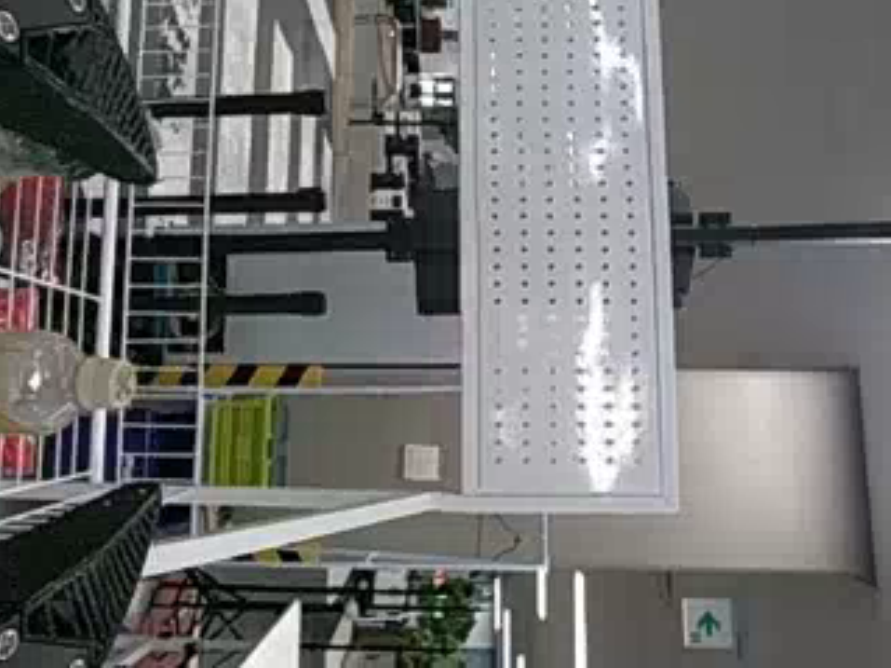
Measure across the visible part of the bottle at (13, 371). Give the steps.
Physical size ≈ 6.0 cm
Edges: (13, 331), (13, 434)
Size in the image = 434 - 331 = 103 px
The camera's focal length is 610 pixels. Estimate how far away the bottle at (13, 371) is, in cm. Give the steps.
Distance = focal length × physical size / size in the image = 610 × 6.0 / 103 = 35.5 cm
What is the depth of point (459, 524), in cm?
211.8
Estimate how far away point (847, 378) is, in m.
2.077
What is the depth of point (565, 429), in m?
0.542
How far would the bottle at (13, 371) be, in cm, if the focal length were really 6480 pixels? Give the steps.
Distance = focal length × physical size / size in the image = 6480 × 6.0 / 103 = 377.5 cm
